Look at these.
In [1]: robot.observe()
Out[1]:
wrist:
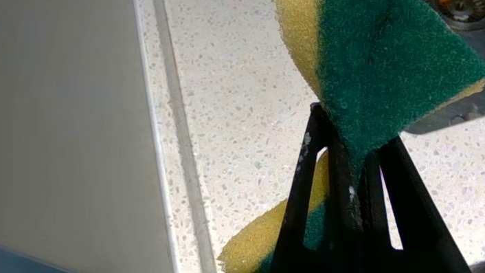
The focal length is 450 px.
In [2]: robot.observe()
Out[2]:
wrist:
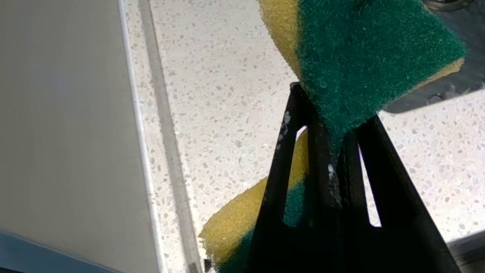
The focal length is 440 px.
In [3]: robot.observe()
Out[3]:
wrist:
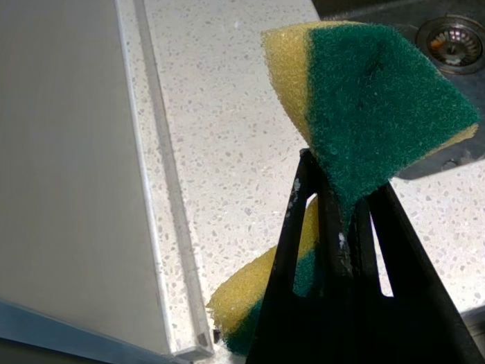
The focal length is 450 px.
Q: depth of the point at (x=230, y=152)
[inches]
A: The camera is 12.8 in from the point at (x=230, y=152).
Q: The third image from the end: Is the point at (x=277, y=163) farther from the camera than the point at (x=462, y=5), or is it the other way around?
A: The point at (x=462, y=5) is farther.
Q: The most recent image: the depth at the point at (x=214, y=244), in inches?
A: I'd estimate 11.9 in.
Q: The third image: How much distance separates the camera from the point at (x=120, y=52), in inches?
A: I'd say 14.5 in.
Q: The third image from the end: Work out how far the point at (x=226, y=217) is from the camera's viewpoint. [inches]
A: I'd estimate 11.7 in.
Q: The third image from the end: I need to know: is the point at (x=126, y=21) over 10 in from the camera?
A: Yes.
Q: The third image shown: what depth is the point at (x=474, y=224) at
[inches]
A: Close to 11.7 in.
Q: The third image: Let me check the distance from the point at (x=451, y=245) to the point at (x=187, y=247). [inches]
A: Around 6.9 in, point to point.
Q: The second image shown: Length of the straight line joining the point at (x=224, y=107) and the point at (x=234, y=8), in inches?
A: Roughly 3.3 in.
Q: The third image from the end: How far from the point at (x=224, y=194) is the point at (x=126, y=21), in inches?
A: roughly 6.1 in
